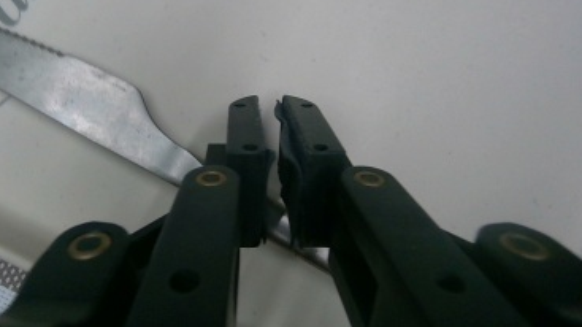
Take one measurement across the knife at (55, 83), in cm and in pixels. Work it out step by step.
Actual size ≈ 2.0 cm
Endpoints: (41, 110), (69, 57)
Size in the image = √((69 − 41)² + (110 − 57)²) = 60 px
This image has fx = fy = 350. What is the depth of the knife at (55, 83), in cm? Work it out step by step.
Distance from the camera = focal length × actual size / size in the image = 350 × 2.0 / 60 = 11.7 cm
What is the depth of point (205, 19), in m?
0.119
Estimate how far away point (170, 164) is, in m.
0.112
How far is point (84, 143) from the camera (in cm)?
11.1
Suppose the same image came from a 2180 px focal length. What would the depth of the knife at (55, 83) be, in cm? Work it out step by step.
Distance from the camera = focal length × actual size / size in the image = 2180 × 2.0 / 60 = 72.7 cm
